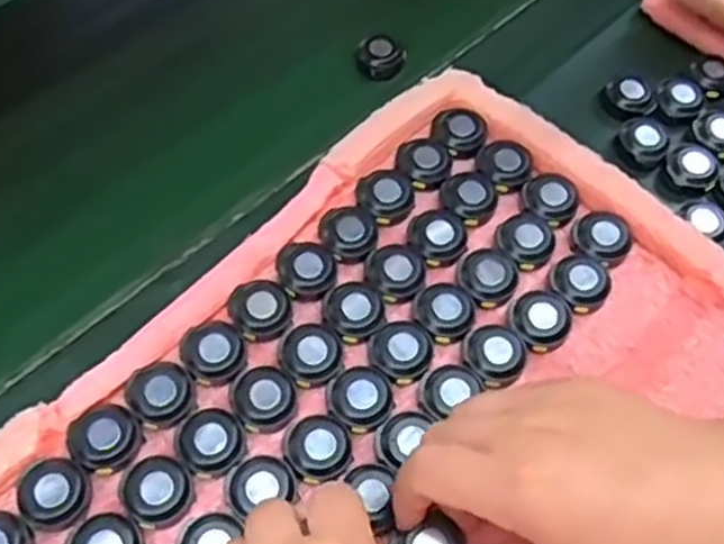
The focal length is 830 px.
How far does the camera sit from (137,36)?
59.0 cm

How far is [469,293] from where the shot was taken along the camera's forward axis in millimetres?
408

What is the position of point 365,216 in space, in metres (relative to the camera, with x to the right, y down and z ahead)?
(0.002, -0.029, 0.432)

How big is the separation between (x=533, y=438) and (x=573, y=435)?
0.015 metres

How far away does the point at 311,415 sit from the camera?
0.381 m

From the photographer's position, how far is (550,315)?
40.4 cm

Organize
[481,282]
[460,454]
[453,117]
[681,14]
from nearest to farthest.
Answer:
[460,454] → [481,282] → [453,117] → [681,14]

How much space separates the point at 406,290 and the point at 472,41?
0.701 ft

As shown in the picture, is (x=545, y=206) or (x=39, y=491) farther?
(x=545, y=206)

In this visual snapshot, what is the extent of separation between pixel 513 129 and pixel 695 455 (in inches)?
8.52

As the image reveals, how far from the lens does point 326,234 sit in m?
0.423

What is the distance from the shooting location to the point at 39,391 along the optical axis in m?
0.392

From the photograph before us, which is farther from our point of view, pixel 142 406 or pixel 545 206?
pixel 545 206

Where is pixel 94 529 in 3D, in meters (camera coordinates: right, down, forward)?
(-0.112, 0.108, 0.348)

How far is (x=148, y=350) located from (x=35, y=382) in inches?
2.39

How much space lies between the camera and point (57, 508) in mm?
348

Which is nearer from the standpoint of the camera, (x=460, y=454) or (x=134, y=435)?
(x=460, y=454)

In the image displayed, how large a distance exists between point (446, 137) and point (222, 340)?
0.170 m

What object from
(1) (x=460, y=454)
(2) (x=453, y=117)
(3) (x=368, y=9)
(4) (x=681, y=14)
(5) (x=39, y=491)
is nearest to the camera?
(1) (x=460, y=454)

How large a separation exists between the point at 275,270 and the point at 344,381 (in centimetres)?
6.6

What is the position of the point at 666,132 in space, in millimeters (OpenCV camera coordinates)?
(179, -82, 486)

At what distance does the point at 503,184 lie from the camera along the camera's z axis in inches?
17.65

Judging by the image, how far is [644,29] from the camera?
0.537 m
